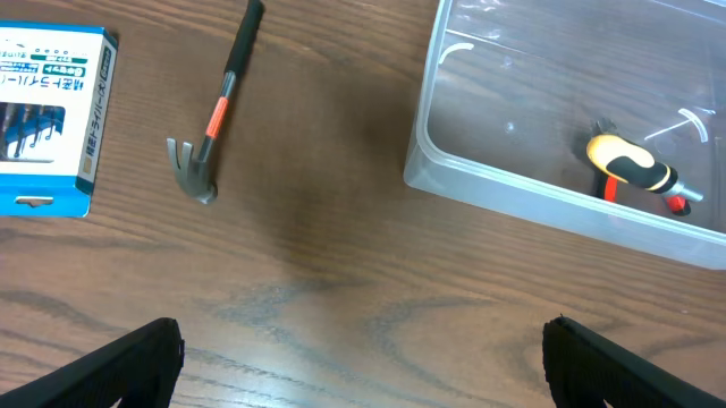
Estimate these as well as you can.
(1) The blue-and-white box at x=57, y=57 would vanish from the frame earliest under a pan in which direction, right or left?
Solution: right
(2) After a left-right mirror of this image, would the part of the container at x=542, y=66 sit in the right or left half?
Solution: left
